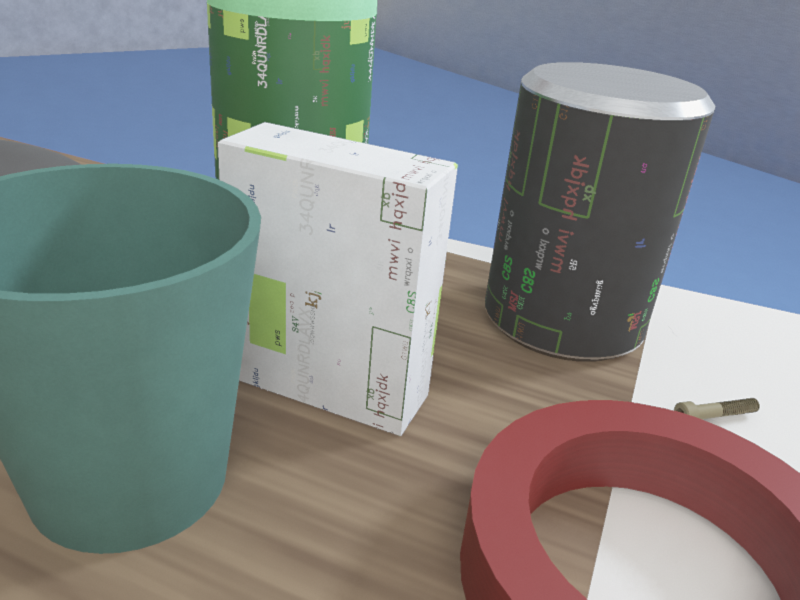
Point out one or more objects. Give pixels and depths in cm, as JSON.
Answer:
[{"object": "box", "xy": [342, 270], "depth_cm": 22.3}, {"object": "cup", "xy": [120, 359], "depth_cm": 15.3}]

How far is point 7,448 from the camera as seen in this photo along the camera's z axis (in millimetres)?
171

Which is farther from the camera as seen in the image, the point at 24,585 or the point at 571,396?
the point at 571,396

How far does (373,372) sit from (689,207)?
7.422ft

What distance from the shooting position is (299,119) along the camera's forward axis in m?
0.261

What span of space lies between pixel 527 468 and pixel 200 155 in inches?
89.65

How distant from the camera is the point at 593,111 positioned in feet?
0.801

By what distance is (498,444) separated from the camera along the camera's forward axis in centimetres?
20.9

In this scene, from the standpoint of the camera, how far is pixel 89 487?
0.573ft

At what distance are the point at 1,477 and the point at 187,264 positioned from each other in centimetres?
8.6

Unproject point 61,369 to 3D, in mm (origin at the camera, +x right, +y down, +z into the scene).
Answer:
(-73, 15, 150)

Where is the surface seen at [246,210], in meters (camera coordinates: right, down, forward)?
(-0.042, -0.024, 0.188)

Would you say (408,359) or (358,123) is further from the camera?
(358,123)

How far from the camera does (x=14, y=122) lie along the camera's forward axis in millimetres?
2440

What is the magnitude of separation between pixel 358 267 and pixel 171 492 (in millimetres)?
85

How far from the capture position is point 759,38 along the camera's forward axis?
8.430ft

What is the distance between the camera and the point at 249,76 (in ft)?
0.836

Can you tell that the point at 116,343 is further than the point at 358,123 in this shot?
No
